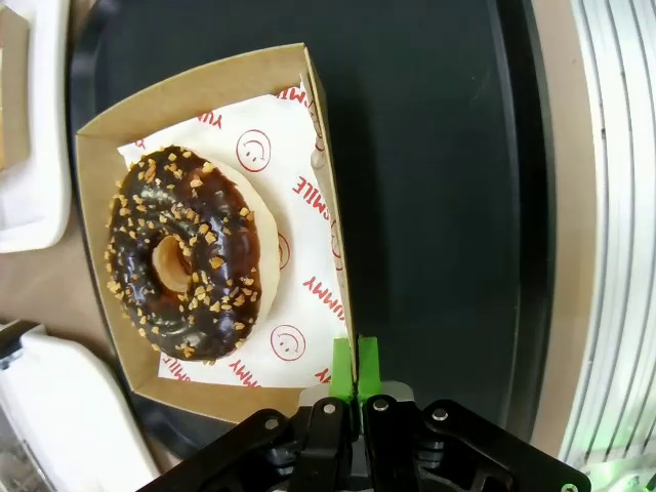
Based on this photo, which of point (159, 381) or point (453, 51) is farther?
point (159, 381)

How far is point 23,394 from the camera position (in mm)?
321

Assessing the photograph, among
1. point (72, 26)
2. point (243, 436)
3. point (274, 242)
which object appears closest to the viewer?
point (243, 436)

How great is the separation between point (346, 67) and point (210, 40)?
0.077 meters

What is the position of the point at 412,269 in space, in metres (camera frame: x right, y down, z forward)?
(0.040, 0.008, 0.171)

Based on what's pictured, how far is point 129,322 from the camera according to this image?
16.9cm

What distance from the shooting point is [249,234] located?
13.0 cm

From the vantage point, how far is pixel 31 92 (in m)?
0.206

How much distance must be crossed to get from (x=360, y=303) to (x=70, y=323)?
0.798 feet

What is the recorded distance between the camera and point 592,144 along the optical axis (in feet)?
0.438

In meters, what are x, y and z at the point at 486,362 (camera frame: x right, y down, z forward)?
(0.081, 0.057, 0.172)

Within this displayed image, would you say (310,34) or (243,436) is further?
(310,34)

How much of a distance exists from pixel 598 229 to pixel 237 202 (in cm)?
16.1

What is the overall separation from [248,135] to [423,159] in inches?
3.01

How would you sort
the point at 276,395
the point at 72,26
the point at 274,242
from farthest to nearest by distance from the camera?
the point at 72,26 → the point at 276,395 → the point at 274,242

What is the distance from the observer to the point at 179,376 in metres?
0.178

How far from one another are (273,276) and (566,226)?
13.0 cm

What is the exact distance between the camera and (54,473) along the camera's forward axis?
1.165ft

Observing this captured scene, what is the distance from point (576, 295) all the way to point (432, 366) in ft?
0.268

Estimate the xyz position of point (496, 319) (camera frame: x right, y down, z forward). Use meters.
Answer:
(0.082, 0.033, 0.166)

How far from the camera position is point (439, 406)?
97 mm

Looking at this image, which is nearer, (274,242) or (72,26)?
(274,242)

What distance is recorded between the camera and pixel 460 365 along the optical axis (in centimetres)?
17.6
